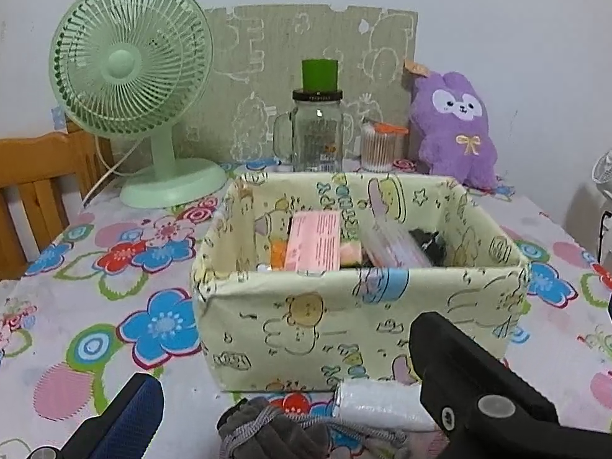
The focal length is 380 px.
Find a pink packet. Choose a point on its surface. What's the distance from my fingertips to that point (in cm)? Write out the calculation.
Where the fingertips would meet: at (318, 367), depth: about 13.1 cm
Pink packet: at (313, 241), depth: about 28.6 cm
Forward = object depth - fingertip depth = 28.6 - 13.1 = 15.5 cm
Right of the fingertips: about -0.4 cm
Down from the fingertips: about -5.5 cm
Total distance = sqrt(forward^2 + right^2 + down^2) = sqrt(15.5^2 + (-0.4)^2 + (-5.5)^2) = 16.5 cm
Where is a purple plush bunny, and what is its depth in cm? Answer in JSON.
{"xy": [447, 110], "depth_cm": 55.0}
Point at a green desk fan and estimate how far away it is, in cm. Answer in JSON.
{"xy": [130, 54], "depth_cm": 34.7}
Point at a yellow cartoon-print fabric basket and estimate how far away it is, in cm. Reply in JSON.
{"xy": [278, 331], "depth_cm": 20.6}
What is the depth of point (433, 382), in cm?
8.2
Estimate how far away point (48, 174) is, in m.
0.590
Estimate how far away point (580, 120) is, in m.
0.660
